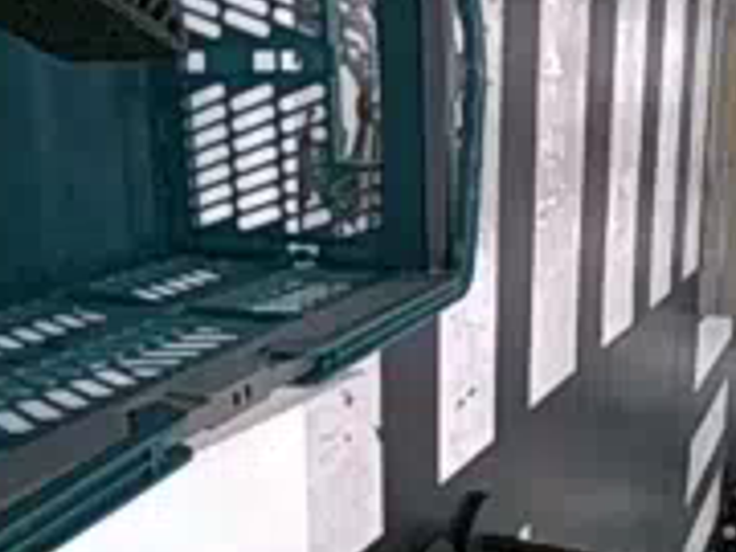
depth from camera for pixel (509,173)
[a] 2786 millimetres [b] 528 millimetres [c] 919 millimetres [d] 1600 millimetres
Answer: [a] 2786 millimetres
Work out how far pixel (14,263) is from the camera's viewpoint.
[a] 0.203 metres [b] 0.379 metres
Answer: [b] 0.379 metres
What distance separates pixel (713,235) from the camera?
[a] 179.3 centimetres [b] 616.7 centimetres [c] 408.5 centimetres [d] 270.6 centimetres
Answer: [b] 616.7 centimetres
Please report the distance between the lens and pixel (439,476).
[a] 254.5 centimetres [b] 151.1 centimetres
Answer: [a] 254.5 centimetres
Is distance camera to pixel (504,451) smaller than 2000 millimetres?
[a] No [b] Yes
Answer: [a] No
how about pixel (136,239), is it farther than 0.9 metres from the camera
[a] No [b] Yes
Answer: [a] No
